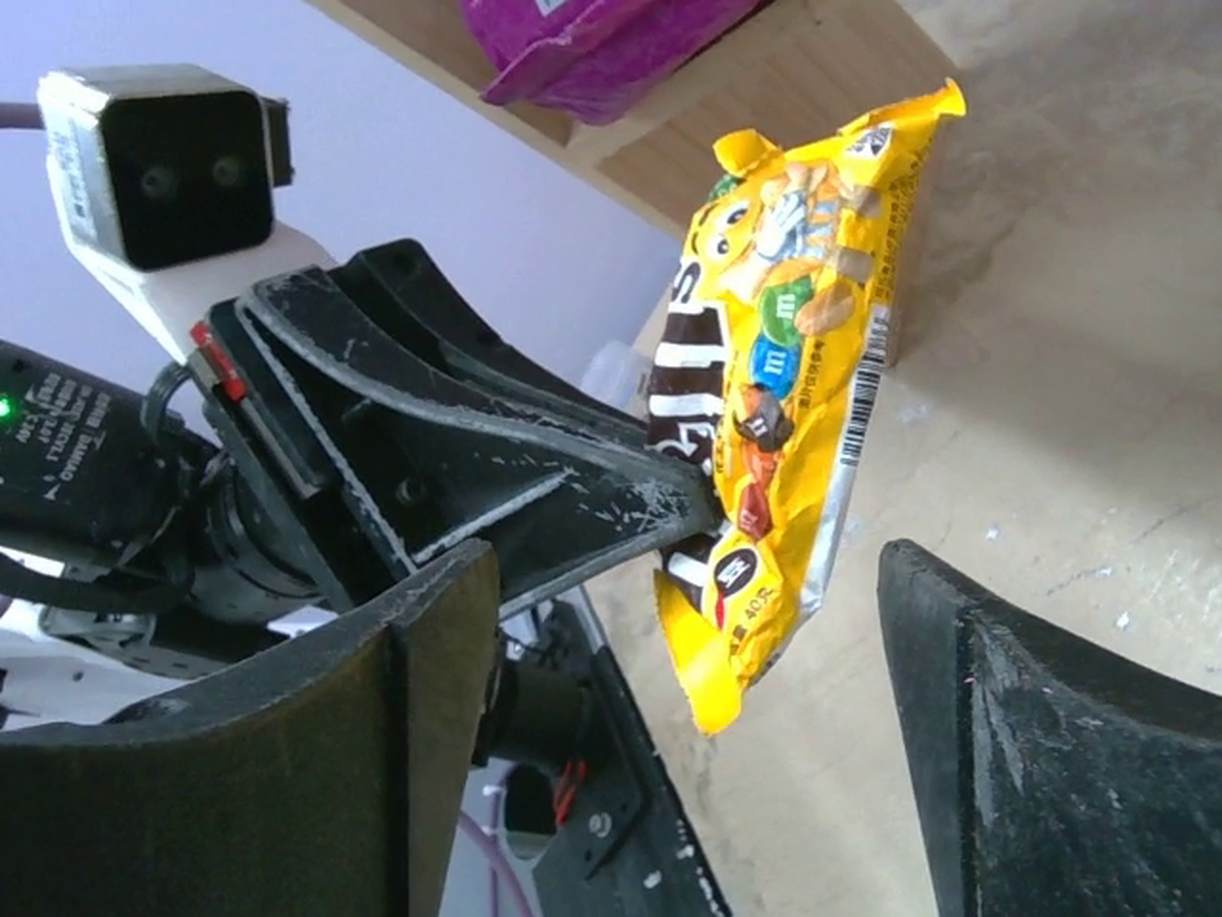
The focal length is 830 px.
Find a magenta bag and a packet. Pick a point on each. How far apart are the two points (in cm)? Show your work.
Magenta bag: at (583, 52), depth ≈ 24.0 cm
Packet: at (768, 358), depth ≈ 15.8 cm
Difference in the image plane ≈ 11.1 cm
Depth difference = 24.0 - 15.8 = 8.2 cm
Distance = sqrt(difference in the image plane^2 + depth difference^2) = sqrt(11.1^2 + 8.2^2) = 13.8 cm
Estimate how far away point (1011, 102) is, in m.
0.45
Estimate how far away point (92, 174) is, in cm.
18.8
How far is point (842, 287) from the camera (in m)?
0.15
